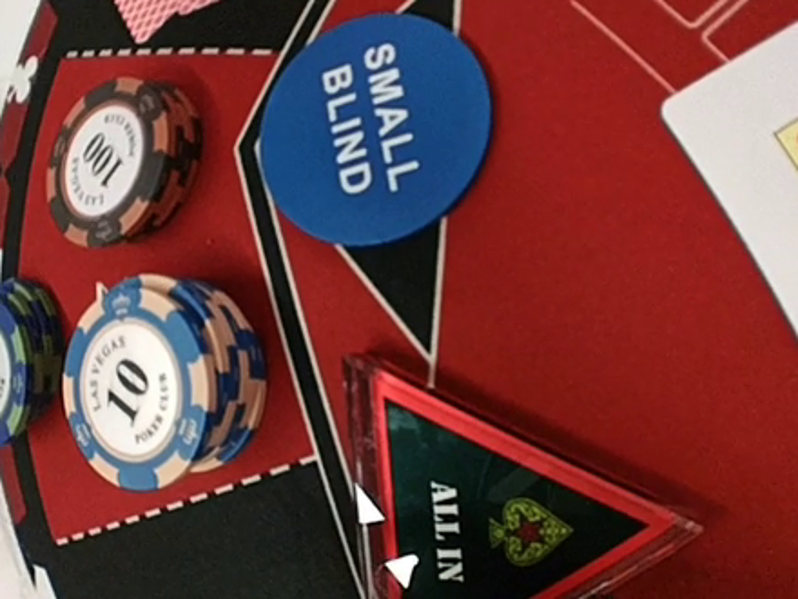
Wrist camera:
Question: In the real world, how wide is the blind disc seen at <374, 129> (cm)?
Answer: 4.9 centimeters.

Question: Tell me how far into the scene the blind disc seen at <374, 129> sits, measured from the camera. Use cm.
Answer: 11.7 centimeters.

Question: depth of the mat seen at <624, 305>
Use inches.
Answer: 4.1 inches.

